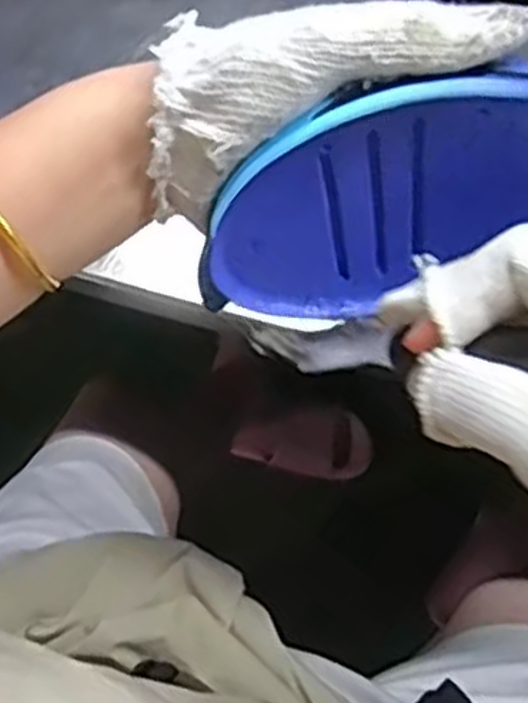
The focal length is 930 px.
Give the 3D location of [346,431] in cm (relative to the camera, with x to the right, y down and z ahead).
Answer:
(10.3, 9.9, 119.0)

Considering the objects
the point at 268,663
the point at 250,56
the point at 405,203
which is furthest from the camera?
the point at 268,663

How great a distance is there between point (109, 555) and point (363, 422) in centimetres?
76.0

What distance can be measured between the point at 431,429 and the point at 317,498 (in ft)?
3.057

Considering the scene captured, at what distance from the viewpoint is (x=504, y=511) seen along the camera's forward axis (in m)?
1.161

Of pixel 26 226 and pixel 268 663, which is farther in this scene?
pixel 268 663

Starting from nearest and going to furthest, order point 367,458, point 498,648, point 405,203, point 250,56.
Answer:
point 250,56 < point 405,203 < point 498,648 < point 367,458

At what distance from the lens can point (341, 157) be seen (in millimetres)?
310

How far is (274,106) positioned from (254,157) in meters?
0.021

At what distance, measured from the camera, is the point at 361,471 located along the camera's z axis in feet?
3.921

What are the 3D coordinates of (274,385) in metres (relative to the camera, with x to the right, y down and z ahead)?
(0.013, 0.041, 1.173)

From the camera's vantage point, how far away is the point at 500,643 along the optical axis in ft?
2.042

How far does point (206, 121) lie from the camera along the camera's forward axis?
29.6cm

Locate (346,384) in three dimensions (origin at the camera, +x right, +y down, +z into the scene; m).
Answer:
(0.103, 0.040, 1.178)

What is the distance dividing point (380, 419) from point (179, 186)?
91.0 cm

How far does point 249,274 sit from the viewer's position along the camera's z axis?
0.334 meters

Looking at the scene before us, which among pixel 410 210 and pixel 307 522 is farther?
pixel 307 522

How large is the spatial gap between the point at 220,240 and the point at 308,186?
36 millimetres

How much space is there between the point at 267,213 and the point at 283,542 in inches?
36.14

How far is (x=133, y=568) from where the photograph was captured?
0.457 meters

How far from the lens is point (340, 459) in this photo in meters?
1.194

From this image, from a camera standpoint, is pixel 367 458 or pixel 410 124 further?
pixel 367 458

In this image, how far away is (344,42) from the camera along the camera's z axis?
28.3 centimetres
